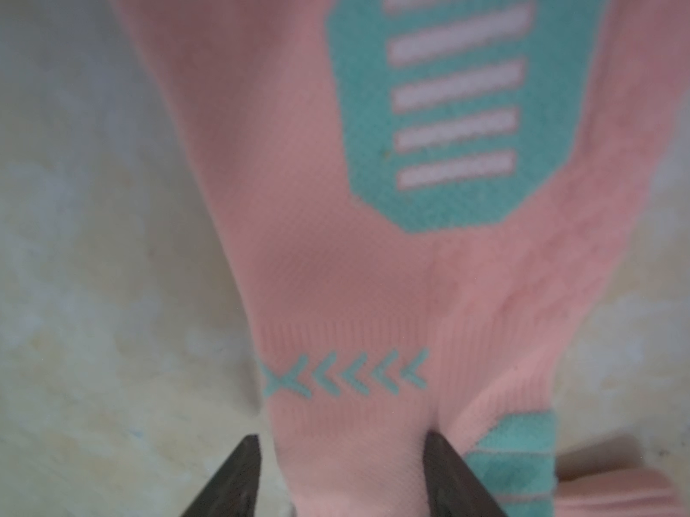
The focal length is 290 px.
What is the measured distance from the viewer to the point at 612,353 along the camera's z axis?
8.3 cm

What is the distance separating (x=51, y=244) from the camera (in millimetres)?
81

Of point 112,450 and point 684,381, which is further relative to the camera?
point 112,450

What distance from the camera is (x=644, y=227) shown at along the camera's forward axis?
69 mm

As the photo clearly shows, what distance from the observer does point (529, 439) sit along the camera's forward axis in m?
0.089

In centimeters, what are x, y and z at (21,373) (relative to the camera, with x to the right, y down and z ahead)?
(-11.3, 3.7, 9.9)

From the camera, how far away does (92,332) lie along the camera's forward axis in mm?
91

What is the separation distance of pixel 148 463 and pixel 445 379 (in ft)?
0.393

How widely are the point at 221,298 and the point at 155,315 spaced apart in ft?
0.074

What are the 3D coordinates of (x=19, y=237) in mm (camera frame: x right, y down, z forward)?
(-91, -5, 81)

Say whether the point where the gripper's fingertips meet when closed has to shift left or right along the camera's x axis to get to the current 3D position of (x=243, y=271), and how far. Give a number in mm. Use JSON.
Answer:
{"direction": "left", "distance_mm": 27}

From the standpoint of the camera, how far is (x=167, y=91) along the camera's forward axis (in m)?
0.064

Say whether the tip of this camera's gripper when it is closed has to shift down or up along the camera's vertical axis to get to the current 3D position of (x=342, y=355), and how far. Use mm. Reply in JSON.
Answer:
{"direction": "up", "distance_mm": 29}

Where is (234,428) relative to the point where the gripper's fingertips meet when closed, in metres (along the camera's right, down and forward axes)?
(-0.041, 0.002, 0.010)

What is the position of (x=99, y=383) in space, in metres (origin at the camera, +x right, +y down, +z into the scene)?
(-0.085, 0.041, 0.098)

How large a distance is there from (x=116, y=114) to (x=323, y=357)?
0.076 metres

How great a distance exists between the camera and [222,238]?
74 millimetres

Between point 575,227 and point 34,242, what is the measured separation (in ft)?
0.466

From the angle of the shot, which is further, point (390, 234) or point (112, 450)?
point (112, 450)

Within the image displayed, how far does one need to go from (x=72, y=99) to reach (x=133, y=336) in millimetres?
61

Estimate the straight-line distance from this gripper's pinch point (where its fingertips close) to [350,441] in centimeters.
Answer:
0.1

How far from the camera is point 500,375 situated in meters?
0.084

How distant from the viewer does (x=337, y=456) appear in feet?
0.309

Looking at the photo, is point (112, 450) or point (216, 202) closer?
point (216, 202)

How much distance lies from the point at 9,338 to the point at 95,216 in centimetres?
5.8
